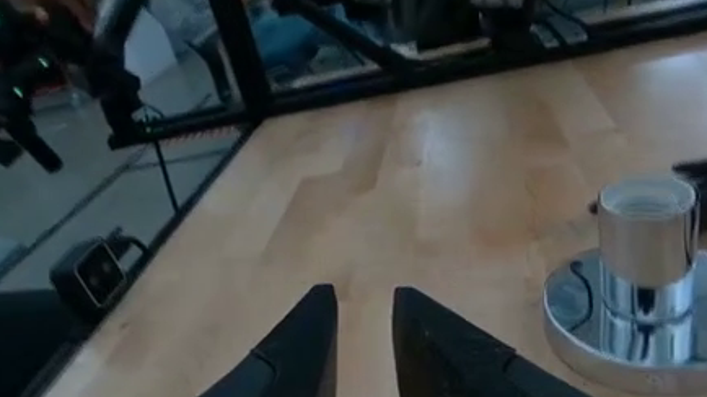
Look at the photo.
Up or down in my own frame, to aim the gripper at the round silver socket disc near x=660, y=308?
down

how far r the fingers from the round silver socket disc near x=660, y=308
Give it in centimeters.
20.7 centimeters

